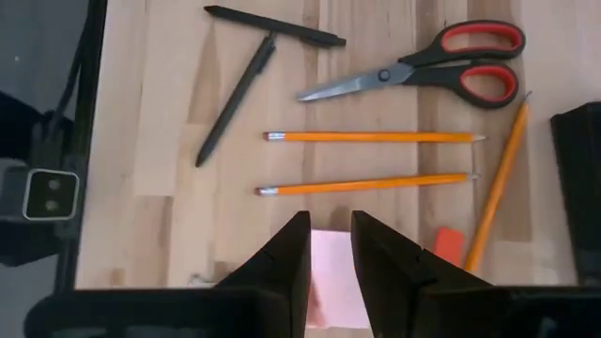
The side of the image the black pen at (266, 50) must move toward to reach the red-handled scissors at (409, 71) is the right.
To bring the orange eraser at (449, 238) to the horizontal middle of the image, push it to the left.
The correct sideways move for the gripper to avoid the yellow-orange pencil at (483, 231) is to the left.
